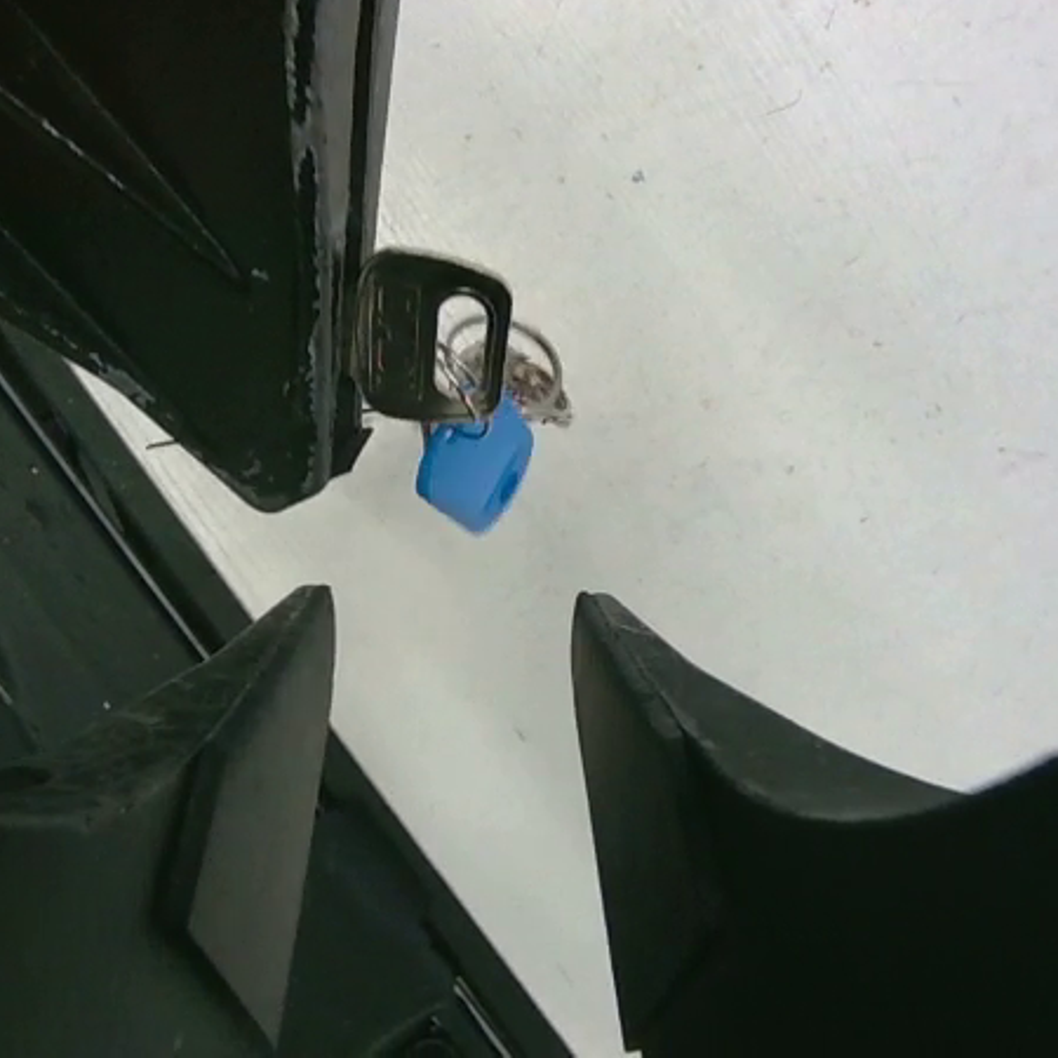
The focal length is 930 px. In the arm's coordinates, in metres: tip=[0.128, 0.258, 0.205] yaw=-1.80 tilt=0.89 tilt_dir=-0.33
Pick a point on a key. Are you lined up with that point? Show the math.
Key: at (398, 363)
Spot straight below the gripper: (397, 546)
Gap right in the picture ≈ -0.010 m
Gap up in the picture ≈ 0.035 m
Picture right, in the arm's axes = (cos(yaw), sin(yaw)) = (cos(-1.80), sin(-1.80)) = (-0.227, -0.974)
Picture up, in the arm's axes = (-sin(yaw), cos(yaw)) = (0.974, -0.227)
Move = gap right × picture right + gap up × picture up = -0.010 × (-0.227, -0.974) + 0.035 × (0.974, -0.227) = (0.036, 0.002) m
Target = tip + move = (0.128, 0.258) + (0.036, 0.002) = (0.164, 0.260) m
Length of the move = √(0.036² + 0.002²) = 0.036 m
Lined up (within 0.02 m)? 0.036 ≥ 0.02, so no
